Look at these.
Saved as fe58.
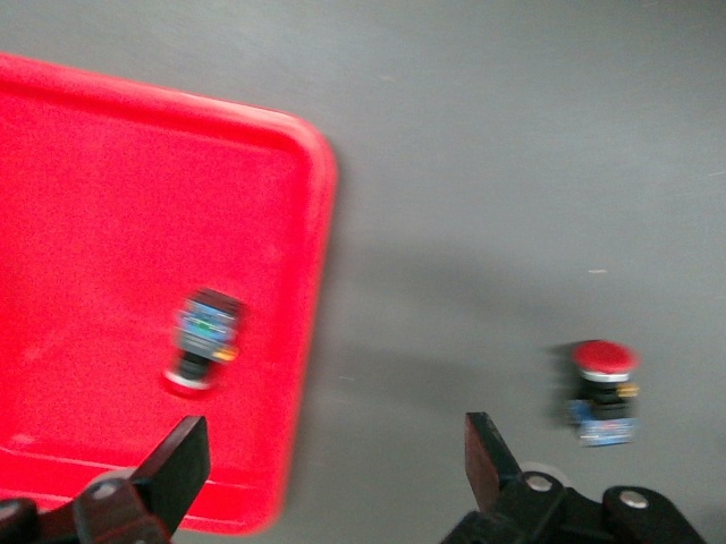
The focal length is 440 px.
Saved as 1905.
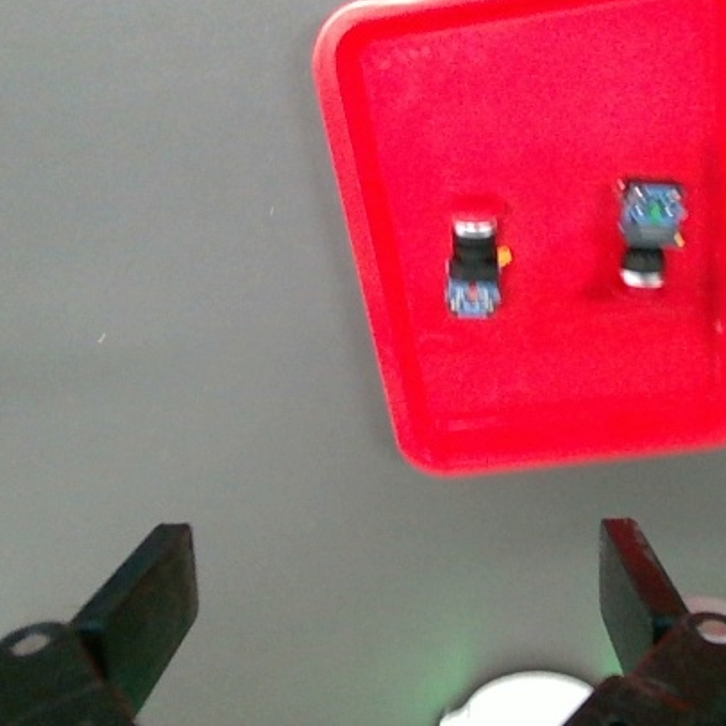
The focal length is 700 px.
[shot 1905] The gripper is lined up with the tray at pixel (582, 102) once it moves 97 mm right and 165 mm up.
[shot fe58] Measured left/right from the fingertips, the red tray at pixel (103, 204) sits 175 mm left.
